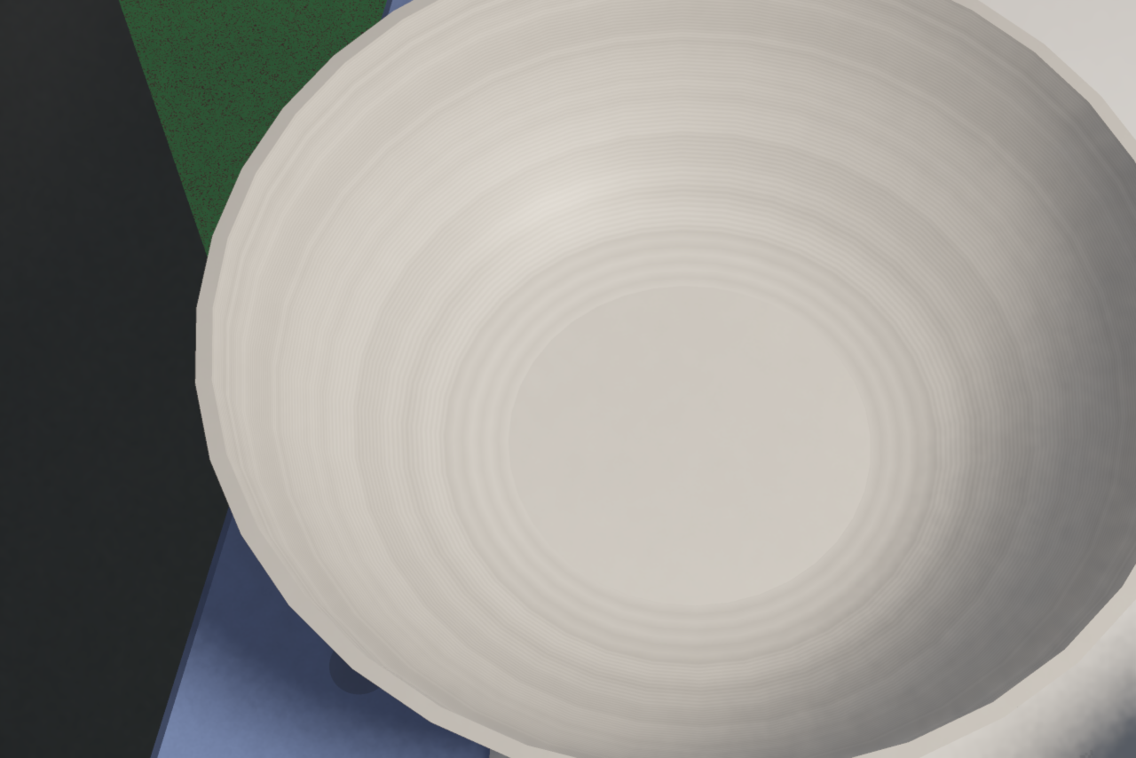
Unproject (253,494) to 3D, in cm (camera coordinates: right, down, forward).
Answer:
(-5.6, 2.1, 33.0)

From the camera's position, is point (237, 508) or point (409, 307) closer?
point (237, 508)

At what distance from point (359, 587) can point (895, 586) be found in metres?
0.106

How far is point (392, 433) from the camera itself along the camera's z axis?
37.9cm

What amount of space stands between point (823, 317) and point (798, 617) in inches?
2.80

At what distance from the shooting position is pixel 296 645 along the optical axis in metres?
0.373

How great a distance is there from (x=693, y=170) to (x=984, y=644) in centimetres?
12.9

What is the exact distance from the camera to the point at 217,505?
1.054m

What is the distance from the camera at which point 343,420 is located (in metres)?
0.372

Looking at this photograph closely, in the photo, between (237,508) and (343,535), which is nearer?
(237,508)

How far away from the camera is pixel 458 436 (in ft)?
1.270

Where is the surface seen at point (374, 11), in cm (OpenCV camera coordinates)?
(-17.2, -32.5, 162.9)

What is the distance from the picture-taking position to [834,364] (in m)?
0.396

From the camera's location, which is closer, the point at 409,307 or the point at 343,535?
the point at 343,535

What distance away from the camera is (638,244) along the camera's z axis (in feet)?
1.346

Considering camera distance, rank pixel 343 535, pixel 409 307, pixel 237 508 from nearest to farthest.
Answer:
1. pixel 237 508
2. pixel 343 535
3. pixel 409 307

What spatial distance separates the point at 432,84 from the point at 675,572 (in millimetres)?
115

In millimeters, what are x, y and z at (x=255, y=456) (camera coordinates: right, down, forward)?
(-58, 14, 342)

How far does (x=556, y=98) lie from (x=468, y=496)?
0.091 meters

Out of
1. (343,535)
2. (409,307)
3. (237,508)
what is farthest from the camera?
(409,307)

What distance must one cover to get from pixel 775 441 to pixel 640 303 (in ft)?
0.146

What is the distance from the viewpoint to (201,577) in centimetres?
104.2

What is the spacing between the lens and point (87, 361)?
823 mm
